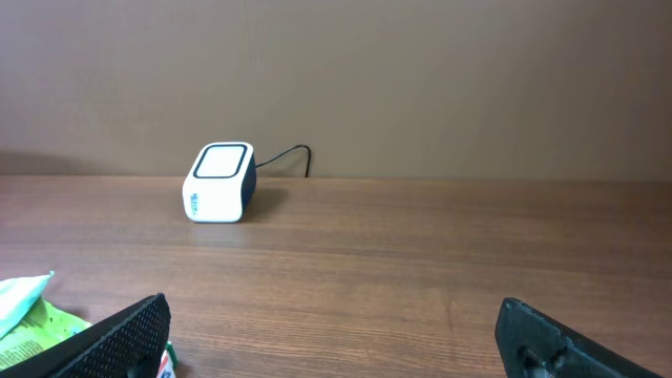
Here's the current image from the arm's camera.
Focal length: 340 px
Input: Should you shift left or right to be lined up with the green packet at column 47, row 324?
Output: left
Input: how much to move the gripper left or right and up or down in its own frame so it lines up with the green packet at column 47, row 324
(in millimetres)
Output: left 262 mm and down 171 mm
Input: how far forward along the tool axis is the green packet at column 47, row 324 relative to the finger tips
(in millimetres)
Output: 155 mm
